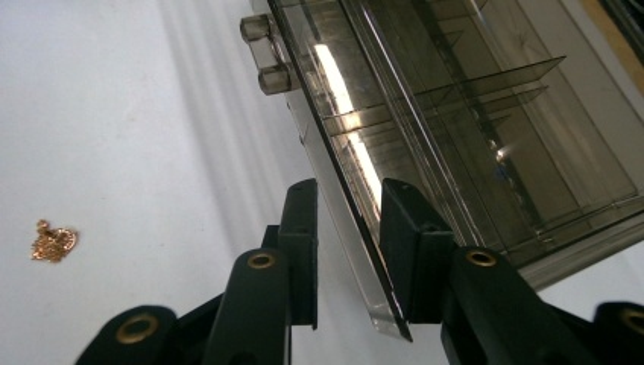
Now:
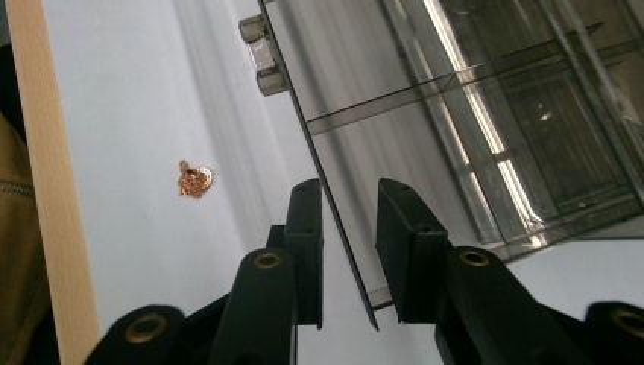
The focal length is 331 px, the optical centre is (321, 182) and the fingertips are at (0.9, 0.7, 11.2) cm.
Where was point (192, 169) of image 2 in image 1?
[52, 230]
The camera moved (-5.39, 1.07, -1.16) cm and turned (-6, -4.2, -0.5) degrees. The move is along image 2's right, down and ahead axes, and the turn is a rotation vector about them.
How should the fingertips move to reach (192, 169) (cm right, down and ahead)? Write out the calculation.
In image 1: (52, 230)
Lens distortion: small
Corrected for the turn = (52, 230) rotated by (6, 4.2, 0.5) degrees = (92, 191)
Disparity in x = 92 - 192 = -100 px
Pixels from centre = 92 - 321 = -229 px
Depth = (focal length * move right - pixels from centre * move ahead) / disparity = (331 * (-5.39) - (-229) * (-1.16)) / (-100) = (-1784.09 - 265.64) / (-100) = -2049.73 / (-100) = 20.5 cm
Right of the camera = (x - centre x) * depth / focal length = (192 - 321) * 20.5 / 331 = -8.0 cm
Down from the camera = (y - centre y) * depth / focal length = (169 - 182) * 20.5 / 331 = -0.8 cm
Offset = (right, down, depth) - fingertips = (-8.0, -0.8, 20.5) - (0.9, 0.7, 11.2) = (-8.9, -1.5, 9.3) cm
Between the fingers? no
